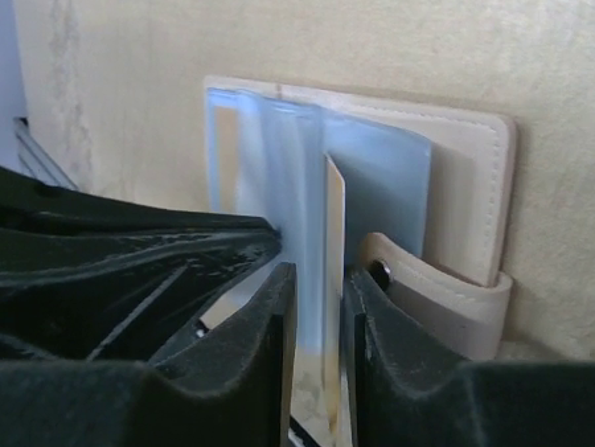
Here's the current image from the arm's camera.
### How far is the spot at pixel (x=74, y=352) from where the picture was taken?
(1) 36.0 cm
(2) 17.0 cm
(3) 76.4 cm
2

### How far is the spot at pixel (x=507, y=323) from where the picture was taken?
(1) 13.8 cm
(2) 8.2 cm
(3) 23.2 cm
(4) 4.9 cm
1

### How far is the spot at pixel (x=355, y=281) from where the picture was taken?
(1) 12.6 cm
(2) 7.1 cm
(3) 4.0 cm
1

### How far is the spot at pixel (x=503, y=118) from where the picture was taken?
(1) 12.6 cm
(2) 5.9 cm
1

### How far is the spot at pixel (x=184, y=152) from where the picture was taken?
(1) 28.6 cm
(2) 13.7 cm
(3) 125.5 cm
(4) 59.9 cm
1

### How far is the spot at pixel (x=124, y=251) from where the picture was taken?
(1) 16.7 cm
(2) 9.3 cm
1

